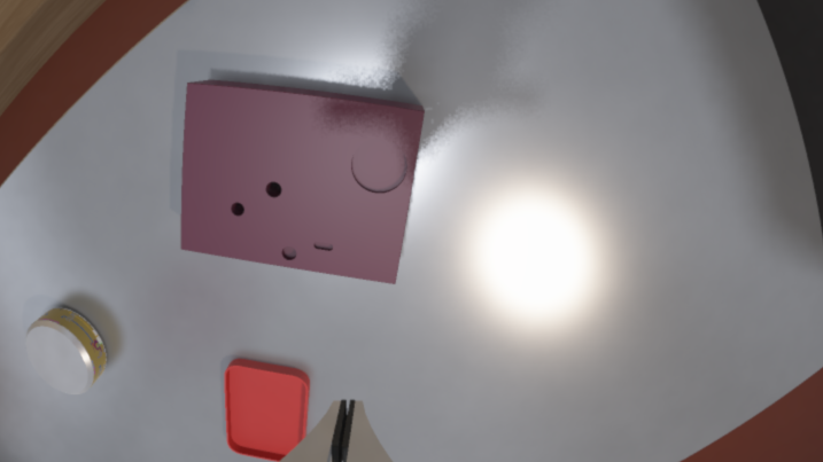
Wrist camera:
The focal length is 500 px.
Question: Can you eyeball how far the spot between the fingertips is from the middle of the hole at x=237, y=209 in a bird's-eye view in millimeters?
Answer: About 98 millimeters.

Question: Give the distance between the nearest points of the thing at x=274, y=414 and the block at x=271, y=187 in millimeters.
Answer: About 116 millimeters.

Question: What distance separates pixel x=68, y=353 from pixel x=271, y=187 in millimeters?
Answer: About 266 millimeters.

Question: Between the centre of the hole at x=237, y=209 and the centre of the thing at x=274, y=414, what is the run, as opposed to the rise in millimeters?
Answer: About 210 millimeters.

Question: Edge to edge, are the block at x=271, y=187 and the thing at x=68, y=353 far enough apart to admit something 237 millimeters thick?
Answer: Nope.

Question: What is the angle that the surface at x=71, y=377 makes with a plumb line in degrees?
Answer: About 90 deg.

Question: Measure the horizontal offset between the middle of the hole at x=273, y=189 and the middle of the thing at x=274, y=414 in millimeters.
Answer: About 227 millimeters.

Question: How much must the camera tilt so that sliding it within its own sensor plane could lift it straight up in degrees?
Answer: About 71 deg.

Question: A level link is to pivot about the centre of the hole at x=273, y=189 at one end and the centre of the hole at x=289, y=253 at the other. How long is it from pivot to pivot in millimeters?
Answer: About 46 millimeters.

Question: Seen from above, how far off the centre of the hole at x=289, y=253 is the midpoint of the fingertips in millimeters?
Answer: About 69 millimeters.

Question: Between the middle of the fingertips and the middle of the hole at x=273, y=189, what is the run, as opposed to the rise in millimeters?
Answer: About 74 millimeters.

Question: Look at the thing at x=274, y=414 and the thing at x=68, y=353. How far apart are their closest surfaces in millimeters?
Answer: About 129 millimeters.

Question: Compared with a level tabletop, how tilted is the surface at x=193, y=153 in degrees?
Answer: About 0 deg.

